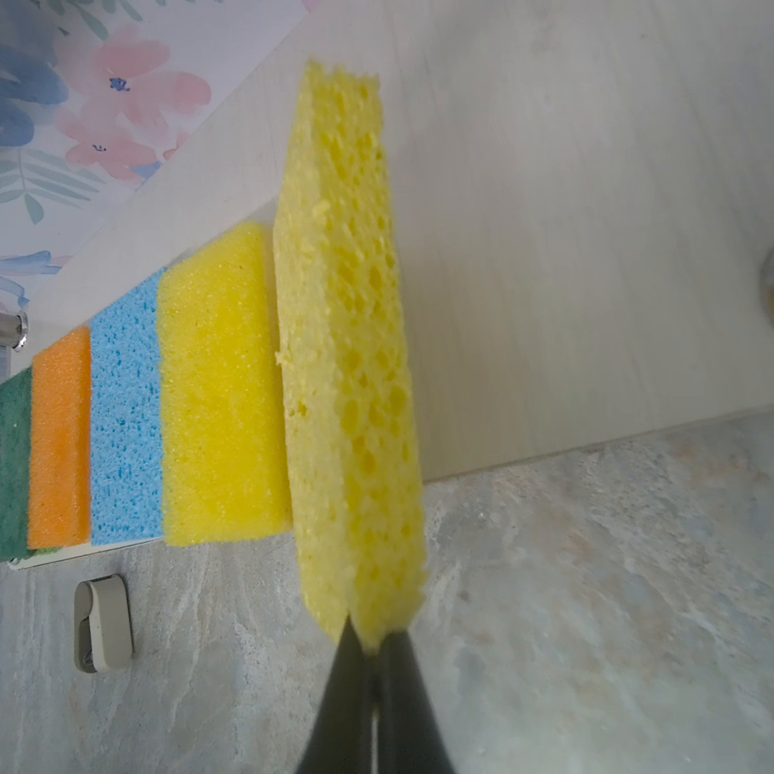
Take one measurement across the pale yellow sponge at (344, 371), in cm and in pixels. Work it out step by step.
Physical span ~ 10.6 cm
Opposite edges: (316, 62), (371, 650)
Span in the image = sqrt((371 - 316)**2 + (650 - 62)**2) = 591 px
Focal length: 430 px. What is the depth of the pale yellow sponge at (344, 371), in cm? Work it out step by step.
Distance from the camera = focal length * physical span / span in the image = 430 * 10.6 / 591 = 7.7 cm
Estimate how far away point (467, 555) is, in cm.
19.7
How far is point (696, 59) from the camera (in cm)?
10.9
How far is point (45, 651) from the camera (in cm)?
42.8
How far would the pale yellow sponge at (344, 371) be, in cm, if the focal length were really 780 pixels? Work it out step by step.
Distance from the camera = focal length * physical span / span in the image = 780 * 10.6 / 591 = 14.0 cm
